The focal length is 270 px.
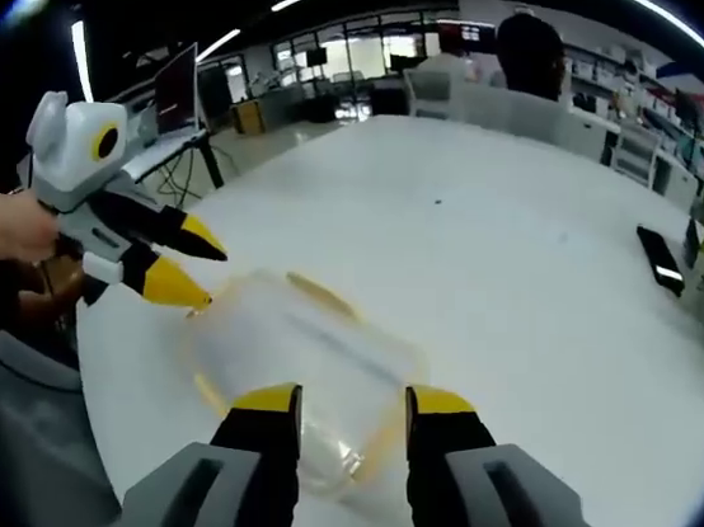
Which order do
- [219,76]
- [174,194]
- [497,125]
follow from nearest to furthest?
[497,125]
[174,194]
[219,76]

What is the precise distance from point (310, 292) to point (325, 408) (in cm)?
13.3

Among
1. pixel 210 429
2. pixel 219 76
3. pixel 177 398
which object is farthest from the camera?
pixel 219 76

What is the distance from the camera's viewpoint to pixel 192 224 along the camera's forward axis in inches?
7.49

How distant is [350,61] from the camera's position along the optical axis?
4024mm

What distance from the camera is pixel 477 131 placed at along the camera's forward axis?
736mm

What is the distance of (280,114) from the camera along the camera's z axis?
13.890 feet

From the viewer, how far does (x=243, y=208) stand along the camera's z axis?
0.479 metres

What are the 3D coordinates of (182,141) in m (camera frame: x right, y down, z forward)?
(-0.408, -0.298, 0.508)

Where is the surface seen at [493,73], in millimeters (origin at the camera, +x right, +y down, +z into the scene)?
(1580, -2137, 2133)

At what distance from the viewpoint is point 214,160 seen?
73.8 cm

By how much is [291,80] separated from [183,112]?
4.982m

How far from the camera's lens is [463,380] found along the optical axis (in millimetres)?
197

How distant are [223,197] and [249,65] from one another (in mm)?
5612

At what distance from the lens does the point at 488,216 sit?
0.363m

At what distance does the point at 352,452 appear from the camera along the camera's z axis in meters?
0.165

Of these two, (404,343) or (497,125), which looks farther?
(497,125)

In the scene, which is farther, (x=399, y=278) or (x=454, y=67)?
(x=454, y=67)

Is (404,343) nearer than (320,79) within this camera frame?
Yes

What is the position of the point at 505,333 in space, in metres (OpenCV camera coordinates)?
(0.146, 0.066, 0.222)

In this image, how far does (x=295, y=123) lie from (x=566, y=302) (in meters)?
5.141

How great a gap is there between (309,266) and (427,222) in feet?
0.571

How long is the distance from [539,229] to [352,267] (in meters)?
0.284
